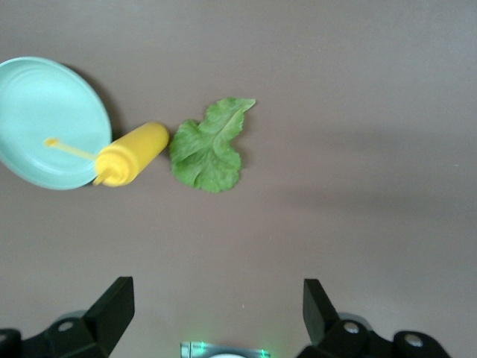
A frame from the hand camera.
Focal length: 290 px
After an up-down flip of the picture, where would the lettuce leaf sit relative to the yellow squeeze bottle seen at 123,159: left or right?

Right

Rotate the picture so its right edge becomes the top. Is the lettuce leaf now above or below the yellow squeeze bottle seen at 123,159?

Above

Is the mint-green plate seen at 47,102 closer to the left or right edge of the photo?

Left

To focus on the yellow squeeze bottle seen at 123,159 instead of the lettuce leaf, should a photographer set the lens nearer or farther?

Nearer

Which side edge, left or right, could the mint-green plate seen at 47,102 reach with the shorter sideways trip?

Left

